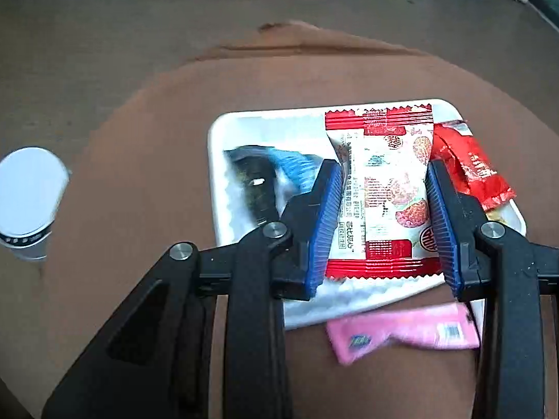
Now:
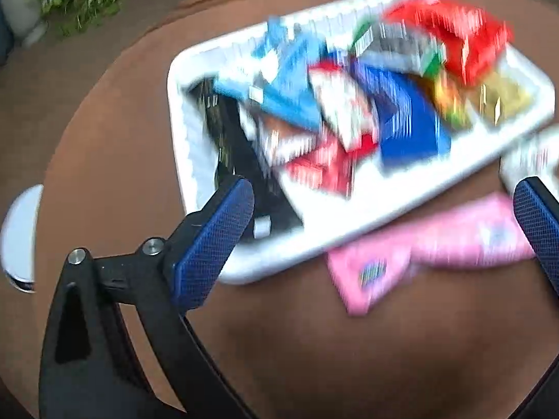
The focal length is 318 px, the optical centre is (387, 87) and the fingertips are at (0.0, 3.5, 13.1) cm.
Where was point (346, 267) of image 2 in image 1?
[341, 333]
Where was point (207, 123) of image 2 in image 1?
[248, 198]
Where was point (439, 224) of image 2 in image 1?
[413, 317]
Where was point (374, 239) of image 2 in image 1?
[364, 318]
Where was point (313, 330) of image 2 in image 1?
[309, 371]
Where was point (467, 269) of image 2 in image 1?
[426, 348]
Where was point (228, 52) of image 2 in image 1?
[269, 124]
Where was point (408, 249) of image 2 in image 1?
[387, 328]
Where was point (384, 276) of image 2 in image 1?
[368, 345]
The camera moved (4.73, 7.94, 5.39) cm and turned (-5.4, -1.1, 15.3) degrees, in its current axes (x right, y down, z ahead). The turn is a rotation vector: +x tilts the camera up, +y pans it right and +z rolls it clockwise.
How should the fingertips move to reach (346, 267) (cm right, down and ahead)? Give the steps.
Same point in image 1: (341, 333)
Lens distortion: too large to triangulate
Depth by eye: about 17.7 cm
Right of the camera: about -2.5 cm
Down from the camera: about 11.4 cm
Offset = (right, down, depth) - fingertips = (-2.5, 11.4, 17.7) - (0.0, 3.5, 13.1) = (-2.5, 7.9, 4.6) cm
Between the fingers? no
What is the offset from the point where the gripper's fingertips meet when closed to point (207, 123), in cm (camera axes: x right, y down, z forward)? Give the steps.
Same point in image 1: (248, 198)
Lens distortion: too large to triangulate
Depth by eye: about 22.7 cm
Right of the camera: about -14.6 cm
Down from the camera: about 2.9 cm
Offset = (right, down, depth) - fingertips = (-14.6, 2.9, 22.7) - (0.0, 3.5, 13.1) = (-14.6, -0.6, 9.6) cm
Between the fingers? no
